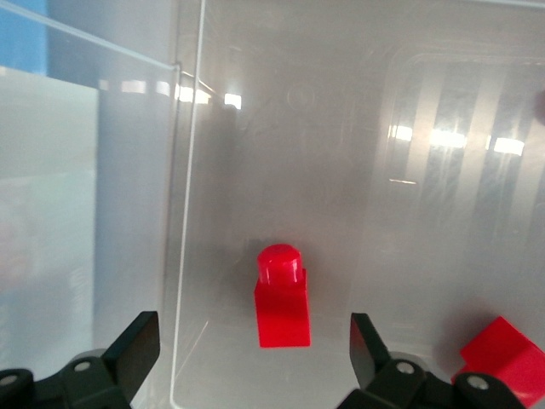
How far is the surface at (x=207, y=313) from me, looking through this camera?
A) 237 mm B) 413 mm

A

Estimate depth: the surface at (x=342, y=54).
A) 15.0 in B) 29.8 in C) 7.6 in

C

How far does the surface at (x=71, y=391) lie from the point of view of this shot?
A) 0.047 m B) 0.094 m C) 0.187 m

B

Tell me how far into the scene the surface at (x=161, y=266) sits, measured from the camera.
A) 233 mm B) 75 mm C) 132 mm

A

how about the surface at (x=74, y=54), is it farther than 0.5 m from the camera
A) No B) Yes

A

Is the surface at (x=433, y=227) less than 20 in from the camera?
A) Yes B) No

A

